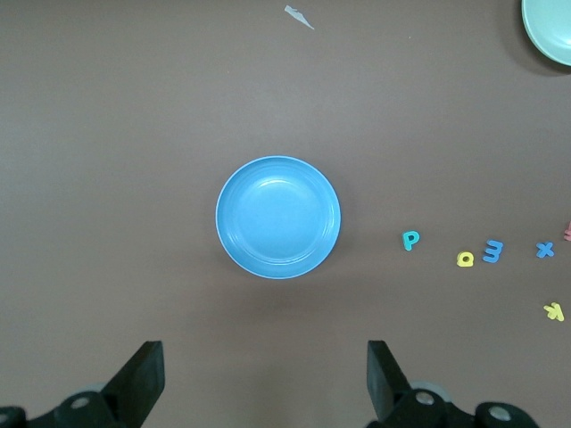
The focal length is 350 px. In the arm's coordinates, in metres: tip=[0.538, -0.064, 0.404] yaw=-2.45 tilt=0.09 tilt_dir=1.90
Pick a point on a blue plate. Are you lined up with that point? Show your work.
Blue plate: pixel (278, 211)
Going straight down, the gripper lands at: (289, 213)
Gap right in the image ~ -0.019 m
Gap up in the image ~ 0.003 m
Image right, in the arm's axes = (cos(yaw), sin(yaw)) = (cos(-2.45), sin(-2.45)) = (-0.770, -0.638)
Image up, in the arm's axes = (-sin(yaw), cos(yaw)) = (0.638, -0.770)
Move = gap right * image right + gap up * image up = -0.019 * (-0.770, -0.638) + 0.003 * (0.638, -0.770) = (0.017, 0.010) m
Target = tip + move = (0.538, -0.064) + (0.017, 0.010) = (0.555, -0.054) m
Distance to move = sqrt(0.017**2 + 0.010**2) = 0.01972 m
Lined up (within 0.02 m)? 0.01972 < 0.02, so yes
